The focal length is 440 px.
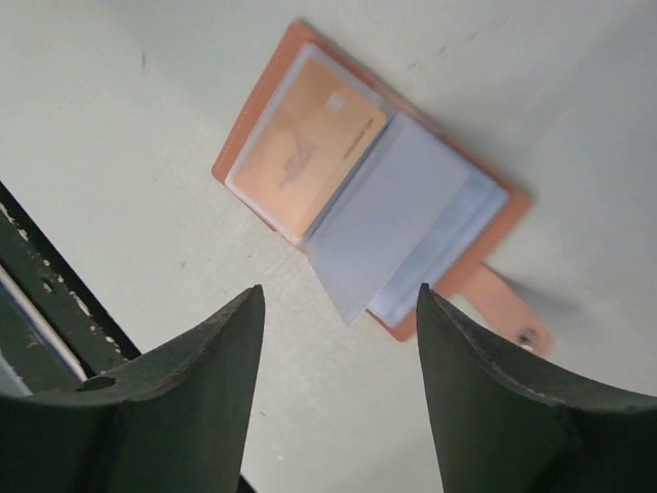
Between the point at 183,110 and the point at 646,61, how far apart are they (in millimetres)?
249

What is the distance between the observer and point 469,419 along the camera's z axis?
0.088 meters

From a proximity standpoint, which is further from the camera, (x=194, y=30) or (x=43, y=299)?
(x=43, y=299)

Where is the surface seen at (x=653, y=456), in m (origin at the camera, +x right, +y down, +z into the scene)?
(0.031, 0.020, 0.041)

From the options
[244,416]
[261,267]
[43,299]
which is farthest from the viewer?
[43,299]

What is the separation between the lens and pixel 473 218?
0.221 metres

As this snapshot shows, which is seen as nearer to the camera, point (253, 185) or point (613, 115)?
point (613, 115)

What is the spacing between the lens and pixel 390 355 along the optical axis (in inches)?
10.49

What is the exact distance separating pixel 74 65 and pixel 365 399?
297mm

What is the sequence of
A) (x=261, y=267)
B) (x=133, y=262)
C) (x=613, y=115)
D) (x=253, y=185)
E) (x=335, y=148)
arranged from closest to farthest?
(x=613, y=115), (x=335, y=148), (x=253, y=185), (x=261, y=267), (x=133, y=262)

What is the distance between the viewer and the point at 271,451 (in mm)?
319

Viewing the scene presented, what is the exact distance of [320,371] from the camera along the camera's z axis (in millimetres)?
288

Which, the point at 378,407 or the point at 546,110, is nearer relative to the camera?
the point at 546,110

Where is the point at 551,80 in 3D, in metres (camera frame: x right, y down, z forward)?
(0.105, -0.078, 0.203)

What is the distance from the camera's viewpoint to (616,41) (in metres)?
0.190

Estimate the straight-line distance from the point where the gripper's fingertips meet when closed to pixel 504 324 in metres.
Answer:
0.117

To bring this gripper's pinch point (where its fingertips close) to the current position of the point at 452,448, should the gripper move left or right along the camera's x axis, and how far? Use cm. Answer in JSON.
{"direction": "right", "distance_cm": 2.5}

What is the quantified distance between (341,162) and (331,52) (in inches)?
2.32

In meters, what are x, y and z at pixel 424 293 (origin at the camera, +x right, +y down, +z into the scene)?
(0.031, 0.015, 0.140)

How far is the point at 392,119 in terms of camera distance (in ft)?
0.745

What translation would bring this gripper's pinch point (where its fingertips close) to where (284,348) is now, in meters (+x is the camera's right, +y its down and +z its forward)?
(-0.032, 0.051, 0.145)

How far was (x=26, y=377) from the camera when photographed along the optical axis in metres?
0.398

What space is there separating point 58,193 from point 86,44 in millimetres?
112

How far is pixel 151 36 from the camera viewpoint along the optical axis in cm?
27.7

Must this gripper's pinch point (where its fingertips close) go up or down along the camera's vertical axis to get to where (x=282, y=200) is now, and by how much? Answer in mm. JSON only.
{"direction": "up", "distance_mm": 43}

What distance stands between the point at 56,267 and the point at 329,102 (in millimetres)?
268

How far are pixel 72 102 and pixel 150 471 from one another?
12.72 inches
